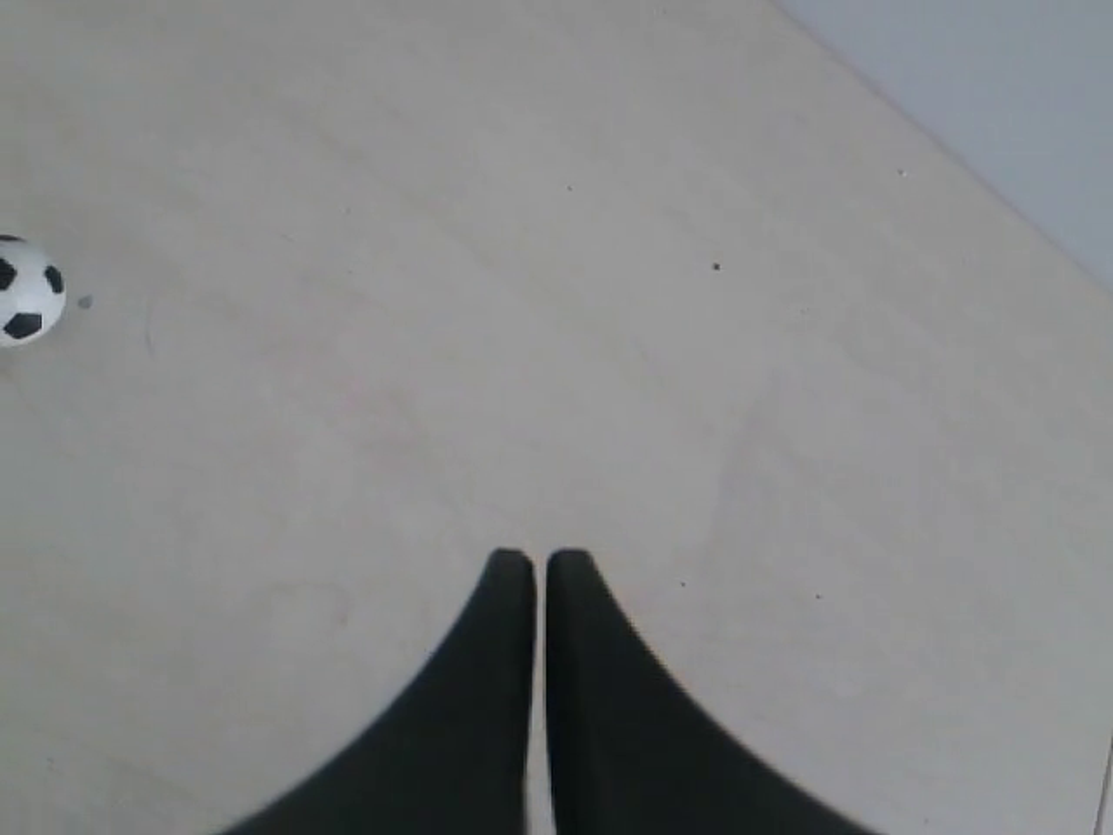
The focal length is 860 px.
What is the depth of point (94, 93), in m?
0.318
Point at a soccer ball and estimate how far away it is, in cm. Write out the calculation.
Position in the image: (26, 291)
Opposite edges: (33, 242), (33, 341)
Size in pixels = 341 - 242 = 99 px
True size: about 3.1 cm
Depth = focal length * true size / size in pixels = 860 * 3.1 / 99 = 26.9 cm
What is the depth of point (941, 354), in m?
0.453
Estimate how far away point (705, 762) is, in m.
0.069
